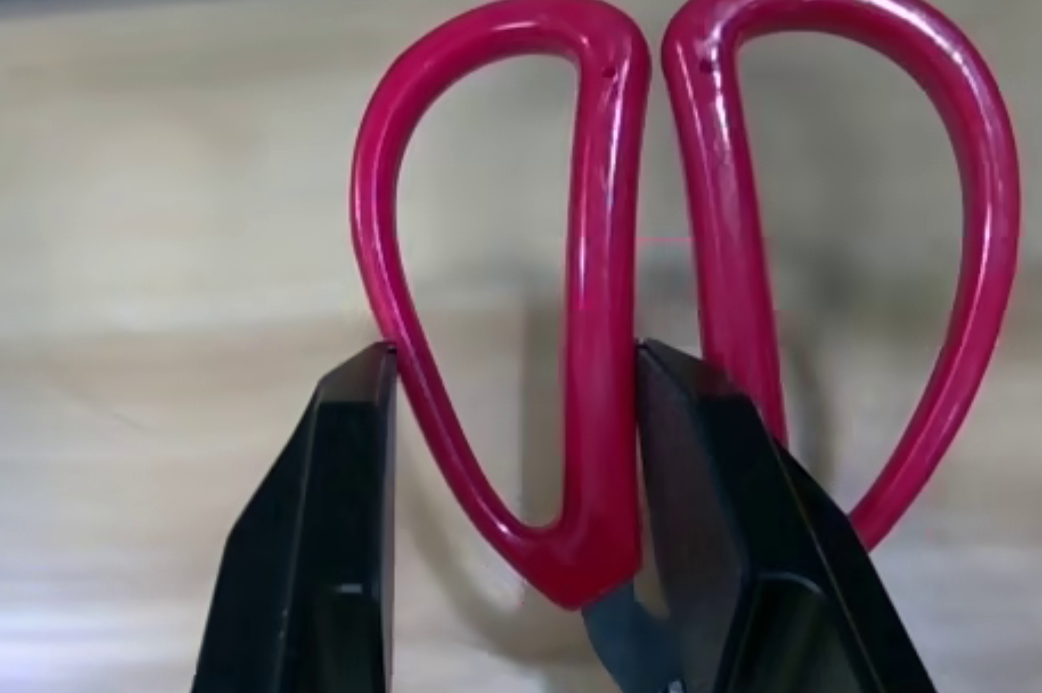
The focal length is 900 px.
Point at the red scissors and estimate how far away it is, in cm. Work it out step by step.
Location: (582, 552)
Edge pixels: (370, 297), (632, 302)
Size in pixels = √((632 - 370)² + (302 - 297)²) = 262 px
True size ≈ 3.9 cm
Depth = focal length · true size / size in pixels = 900 · 3.9 / 262 = 13.4 cm
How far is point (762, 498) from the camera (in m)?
0.094
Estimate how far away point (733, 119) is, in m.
0.125
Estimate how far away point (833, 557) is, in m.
0.088
